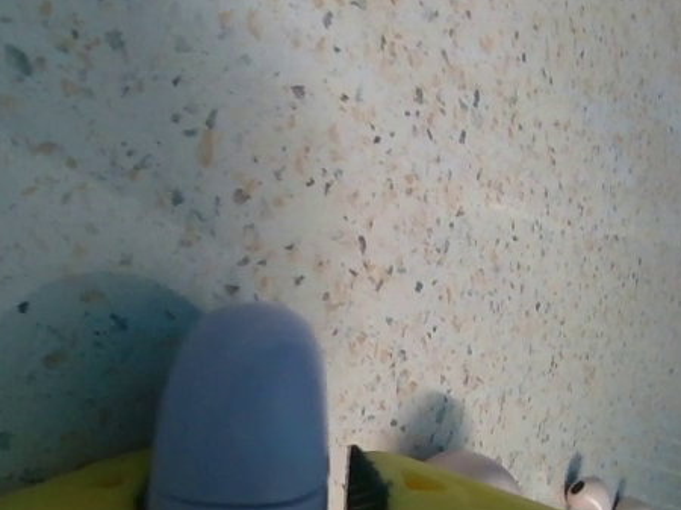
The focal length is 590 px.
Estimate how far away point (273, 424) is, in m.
0.06
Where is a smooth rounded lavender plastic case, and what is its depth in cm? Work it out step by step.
Pixel: (238, 494)
Opposite edges: (152, 465), (327, 465)
Apparent size = 327 - 152 = 175 px
True size ≈ 2.0 cm
Depth = focal length * true size / apparent size = 590 * 2.0 / 175 = 6.7 cm
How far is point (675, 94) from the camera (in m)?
0.28
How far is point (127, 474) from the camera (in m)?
0.08
